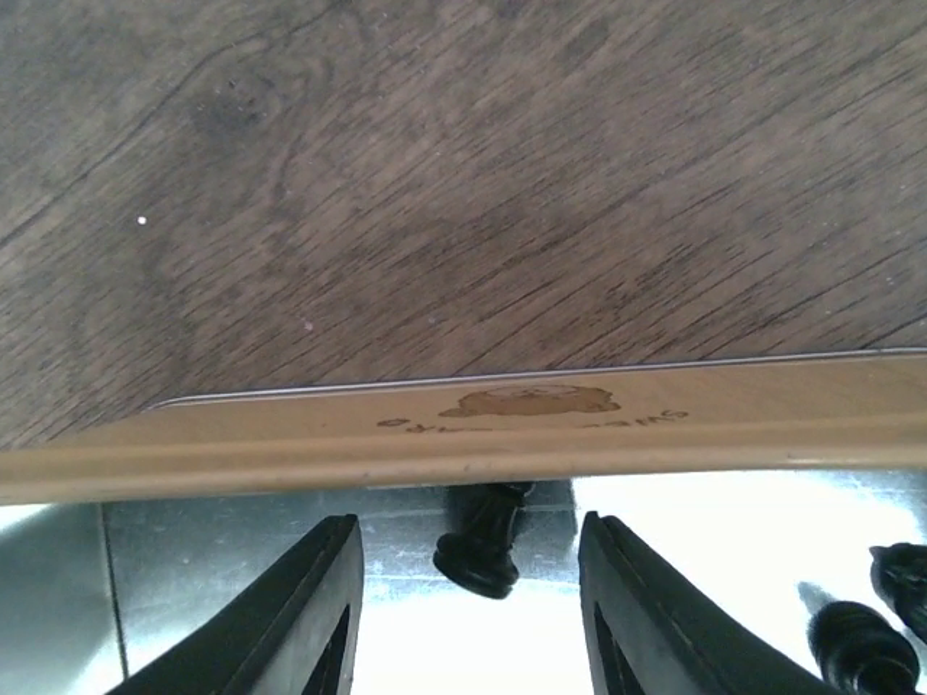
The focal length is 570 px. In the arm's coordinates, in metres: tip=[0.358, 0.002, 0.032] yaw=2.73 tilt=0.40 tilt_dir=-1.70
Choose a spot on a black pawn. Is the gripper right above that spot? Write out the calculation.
Black pawn: at (474, 558)
Going straight down, the gripper lands at: (476, 529)
Error right in the image ≈ 0.000 m
Error up in the image ≈ -0.004 m
Image right, in the arm's axes = (cos(yaw), sin(yaw)) = (cos(2.73), sin(2.73)) = (-0.916, 0.400)
Image up, in the arm's axes = (-sin(yaw), cos(yaw)) = (-0.400, -0.916)
Move = error right * image right + error up * image up = 0.000 * (-0.916, 0.400) + (-0.004) * (-0.400, -0.916) = (0.002, 0.004) m
New position = tip + move = (0.358, 0.002) + (0.002, 0.004) = (0.360, 0.006) m
Length of the move = sqrt(0.002^2 + 0.004^2) = 0.004 m
Lined up (within 0.02 m)? 0.004 < 0.02, so yes
